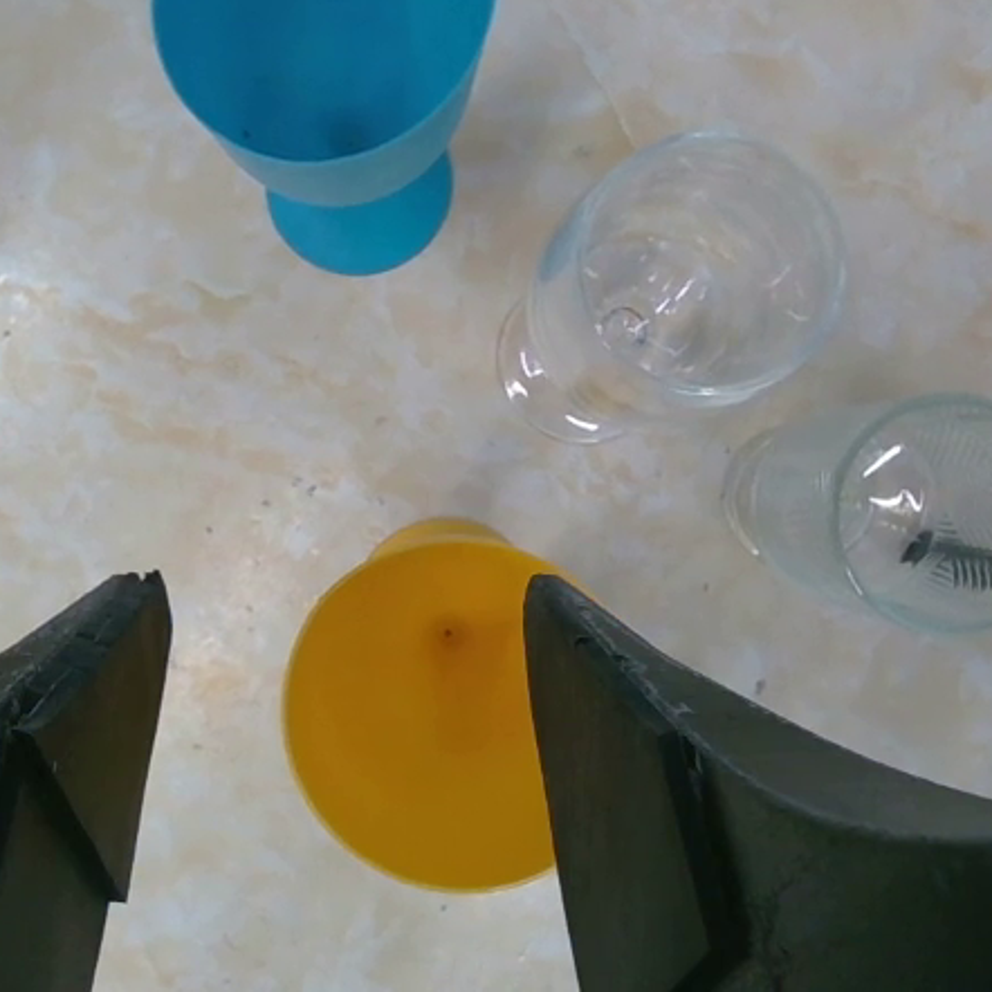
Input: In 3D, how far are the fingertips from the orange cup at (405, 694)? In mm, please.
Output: 89
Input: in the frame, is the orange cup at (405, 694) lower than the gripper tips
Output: yes
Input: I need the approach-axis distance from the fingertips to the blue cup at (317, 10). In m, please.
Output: 0.194
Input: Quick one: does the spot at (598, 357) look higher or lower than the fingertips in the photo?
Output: higher
